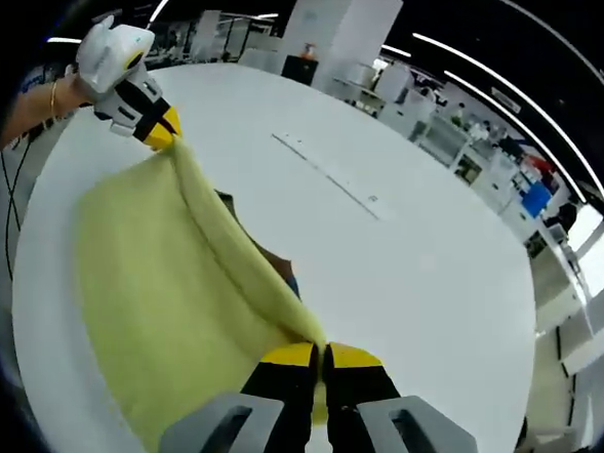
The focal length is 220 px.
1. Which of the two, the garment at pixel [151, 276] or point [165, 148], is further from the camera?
Point [165, 148]
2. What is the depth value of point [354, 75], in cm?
About 204.0 cm
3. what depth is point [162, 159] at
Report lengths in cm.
About 22.7 cm
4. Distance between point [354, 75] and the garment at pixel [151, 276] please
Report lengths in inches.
About 107.0 in
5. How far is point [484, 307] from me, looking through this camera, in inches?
About 9.4 in
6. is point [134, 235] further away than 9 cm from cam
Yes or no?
Yes
